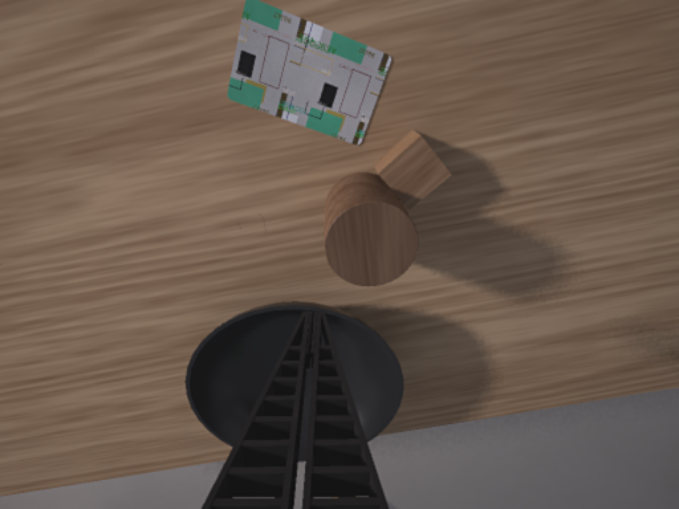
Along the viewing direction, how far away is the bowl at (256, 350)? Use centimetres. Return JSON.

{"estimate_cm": 30.0}

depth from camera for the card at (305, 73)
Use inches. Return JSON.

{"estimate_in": 8.3}

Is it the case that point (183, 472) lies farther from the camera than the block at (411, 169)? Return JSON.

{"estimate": true}

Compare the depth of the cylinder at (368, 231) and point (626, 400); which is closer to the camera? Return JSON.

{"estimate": "cylinder at (368, 231)"}

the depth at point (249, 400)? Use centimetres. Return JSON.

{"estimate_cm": 31.2}

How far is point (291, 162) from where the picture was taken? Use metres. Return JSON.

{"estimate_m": 0.234}

